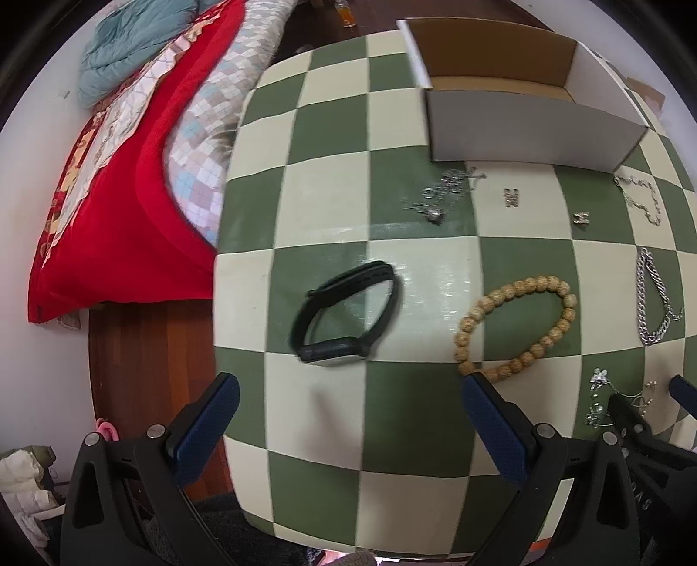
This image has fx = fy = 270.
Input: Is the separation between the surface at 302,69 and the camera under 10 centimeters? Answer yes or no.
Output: No.
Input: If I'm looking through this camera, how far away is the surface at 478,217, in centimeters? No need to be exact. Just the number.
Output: 16
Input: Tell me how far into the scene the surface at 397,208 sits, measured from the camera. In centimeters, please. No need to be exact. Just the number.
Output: 18
